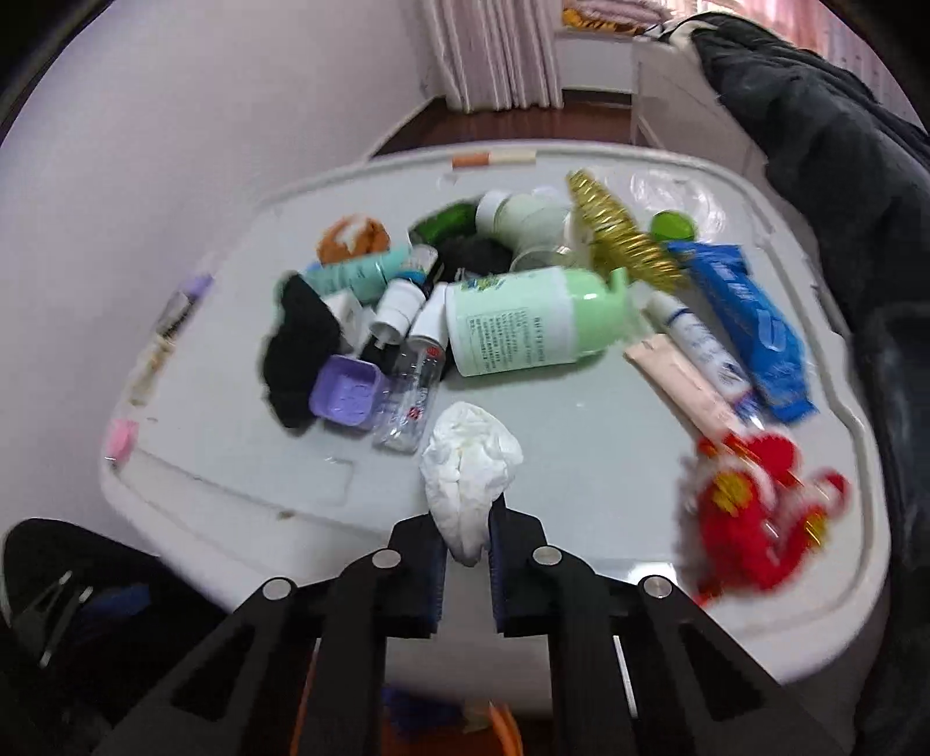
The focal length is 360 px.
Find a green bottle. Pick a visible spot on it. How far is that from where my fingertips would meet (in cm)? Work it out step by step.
Where the fingertips would meet: pixel (471, 501), depth ≈ 12.9 cm
Green bottle: pixel (523, 326), depth ≈ 15.2 cm
Forward = object depth − fingertip depth = 15.2 − 12.9 = 2.3 cm
Right of the fingertips ≈ 2.3 cm
Down from the fingertips ≈ -7.0 cm
Total distance = √(forward² + right² + down²) = √(2.3² + 2.3² + (-7.0)²) = 7.7 cm
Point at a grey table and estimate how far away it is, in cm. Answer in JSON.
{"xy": [582, 466], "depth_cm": 15.5}
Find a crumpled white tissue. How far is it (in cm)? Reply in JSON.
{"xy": [471, 466], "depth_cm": 9.6}
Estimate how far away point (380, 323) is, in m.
0.18
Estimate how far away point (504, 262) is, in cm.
20.1
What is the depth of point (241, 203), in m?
0.59
